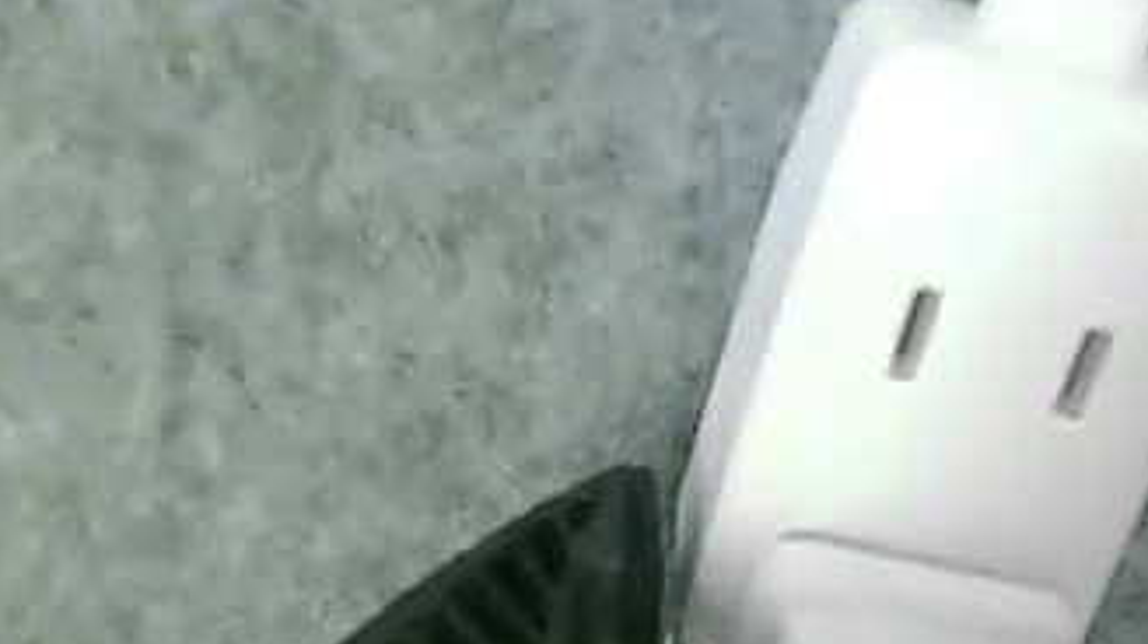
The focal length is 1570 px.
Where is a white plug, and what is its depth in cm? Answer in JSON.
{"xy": [1006, 225], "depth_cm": 11.0}
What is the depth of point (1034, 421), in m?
0.112
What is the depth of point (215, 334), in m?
0.126
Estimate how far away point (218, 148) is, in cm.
12.7
